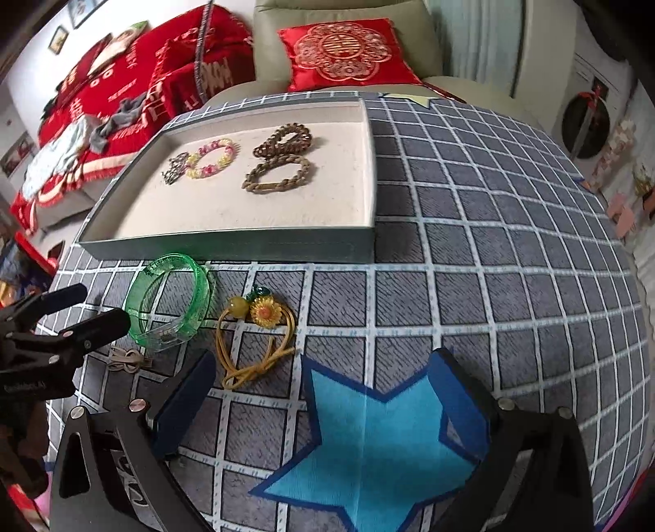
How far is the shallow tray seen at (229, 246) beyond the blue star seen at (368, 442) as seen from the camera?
~1.8 in
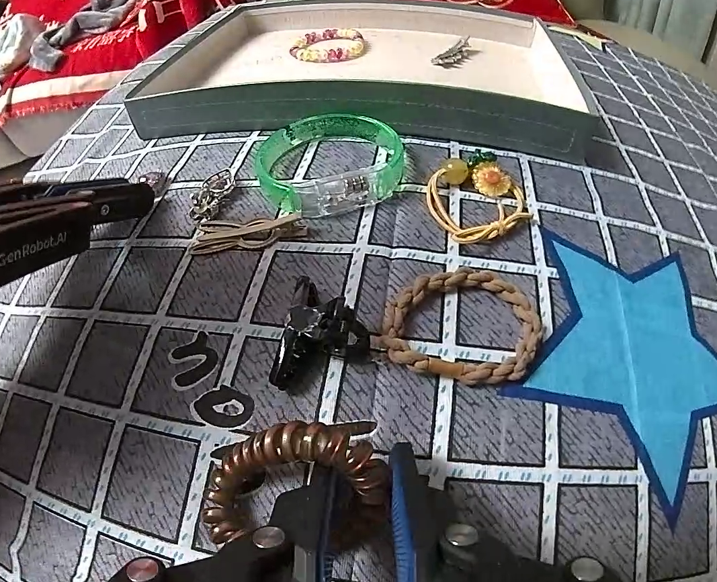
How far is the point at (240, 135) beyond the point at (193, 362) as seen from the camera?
~3.6 in
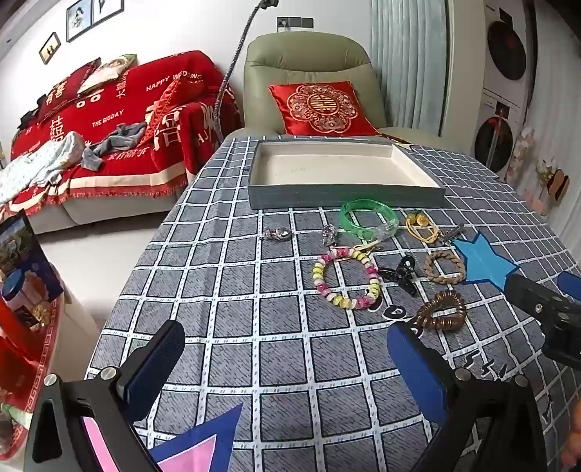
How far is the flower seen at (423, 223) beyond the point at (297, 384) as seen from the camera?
~5.7 in
